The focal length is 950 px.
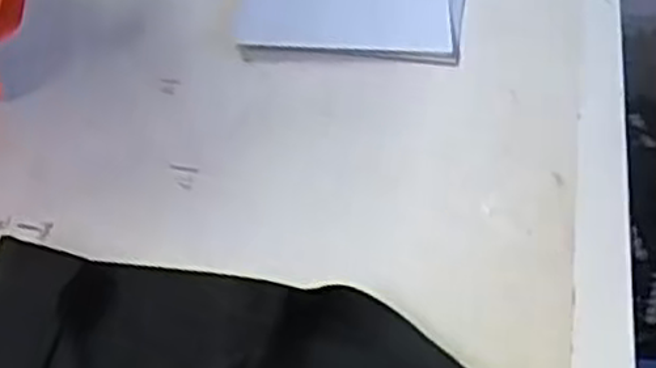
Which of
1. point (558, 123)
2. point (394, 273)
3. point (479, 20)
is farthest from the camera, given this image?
point (479, 20)

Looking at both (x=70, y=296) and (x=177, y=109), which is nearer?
(x=70, y=296)

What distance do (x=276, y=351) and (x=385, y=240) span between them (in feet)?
0.236

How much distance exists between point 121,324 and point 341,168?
12.1 centimetres

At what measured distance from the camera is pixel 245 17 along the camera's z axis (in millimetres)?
510

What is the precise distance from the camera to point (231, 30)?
50.1cm

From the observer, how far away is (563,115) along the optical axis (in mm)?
455

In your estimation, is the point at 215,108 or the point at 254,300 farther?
the point at 215,108

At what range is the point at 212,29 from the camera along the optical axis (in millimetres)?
504

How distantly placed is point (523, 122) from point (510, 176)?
0.041 metres

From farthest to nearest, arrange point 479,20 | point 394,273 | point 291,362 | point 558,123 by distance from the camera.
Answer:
1. point 479,20
2. point 558,123
3. point 394,273
4. point 291,362

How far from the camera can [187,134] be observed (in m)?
0.445

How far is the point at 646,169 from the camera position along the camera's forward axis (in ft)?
3.994

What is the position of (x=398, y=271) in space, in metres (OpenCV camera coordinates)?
(0.029, 0.035, 0.386)

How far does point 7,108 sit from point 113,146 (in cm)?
5.6

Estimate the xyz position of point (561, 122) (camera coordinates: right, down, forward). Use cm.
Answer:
(11.2, -3.0, 45.3)

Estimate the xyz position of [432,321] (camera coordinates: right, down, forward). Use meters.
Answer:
(0.040, 0.052, 0.364)

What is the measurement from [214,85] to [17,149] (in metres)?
0.097

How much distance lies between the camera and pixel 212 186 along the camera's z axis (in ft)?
1.386

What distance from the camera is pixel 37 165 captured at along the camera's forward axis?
0.431 m

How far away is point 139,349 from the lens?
0.355 metres

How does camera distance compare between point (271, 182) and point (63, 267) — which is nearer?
point (63, 267)

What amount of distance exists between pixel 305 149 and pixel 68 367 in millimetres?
144
